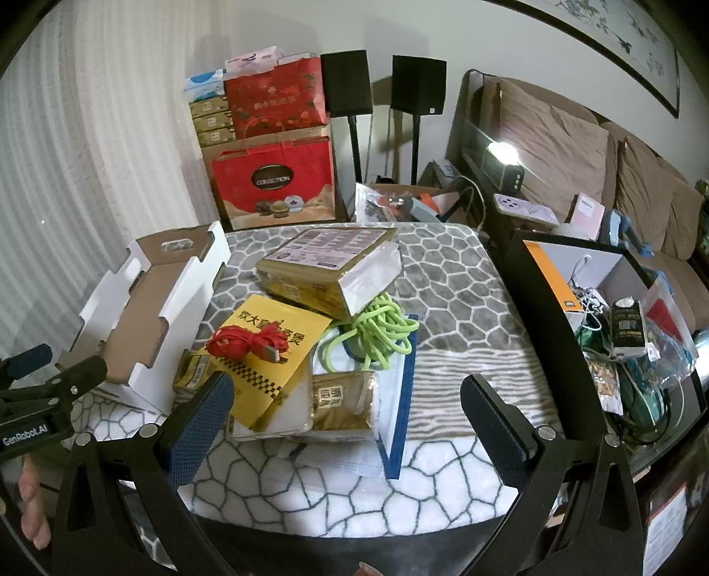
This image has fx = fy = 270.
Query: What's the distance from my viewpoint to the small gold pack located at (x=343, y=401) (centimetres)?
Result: 19.8cm.
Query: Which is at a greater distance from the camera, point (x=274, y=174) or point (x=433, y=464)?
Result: Point (x=274, y=174).
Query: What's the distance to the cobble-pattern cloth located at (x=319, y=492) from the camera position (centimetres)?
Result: 16.8cm.
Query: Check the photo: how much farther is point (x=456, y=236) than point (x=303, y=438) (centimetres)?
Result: 19.9cm.
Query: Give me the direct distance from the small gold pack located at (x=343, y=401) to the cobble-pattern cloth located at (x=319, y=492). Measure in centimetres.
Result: 7.7cm.
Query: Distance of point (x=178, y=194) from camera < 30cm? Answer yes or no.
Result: No.
